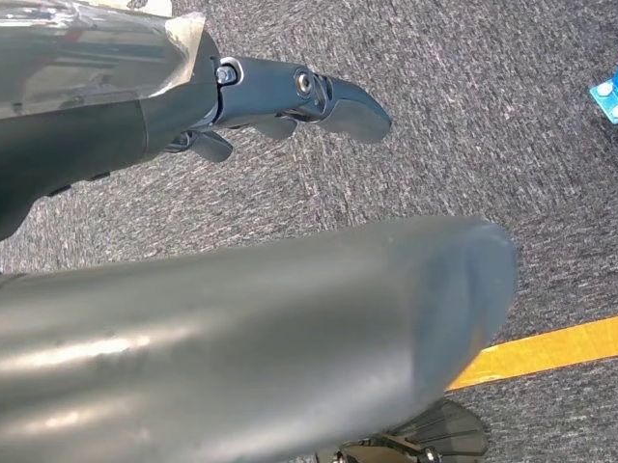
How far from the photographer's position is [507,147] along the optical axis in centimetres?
52.6

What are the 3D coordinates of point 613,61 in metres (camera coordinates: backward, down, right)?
(-0.509, -0.200, 0.357)

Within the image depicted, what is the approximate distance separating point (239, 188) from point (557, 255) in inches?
16.57

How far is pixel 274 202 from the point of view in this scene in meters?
0.606

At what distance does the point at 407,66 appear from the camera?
1.936 feet

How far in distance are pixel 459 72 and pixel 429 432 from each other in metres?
0.454

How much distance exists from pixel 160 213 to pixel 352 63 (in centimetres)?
37.7

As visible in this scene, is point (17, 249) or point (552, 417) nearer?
point (552, 417)

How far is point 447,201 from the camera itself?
21.00 inches

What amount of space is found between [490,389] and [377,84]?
41.9 centimetres

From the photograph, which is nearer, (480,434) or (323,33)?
(480,434)

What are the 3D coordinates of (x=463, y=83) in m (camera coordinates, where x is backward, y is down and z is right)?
(-0.561, -0.195, 0.203)

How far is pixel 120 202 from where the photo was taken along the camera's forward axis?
2.260 feet

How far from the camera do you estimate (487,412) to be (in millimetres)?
471

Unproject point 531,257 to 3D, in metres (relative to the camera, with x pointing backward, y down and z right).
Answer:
(-0.491, 0.030, 0.254)

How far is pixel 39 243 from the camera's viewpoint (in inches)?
28.64

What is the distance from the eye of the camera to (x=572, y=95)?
1.694 ft

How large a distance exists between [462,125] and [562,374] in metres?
0.313

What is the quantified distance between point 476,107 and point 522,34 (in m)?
0.112

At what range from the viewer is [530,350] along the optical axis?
47.0 centimetres

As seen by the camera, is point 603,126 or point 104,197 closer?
point 603,126
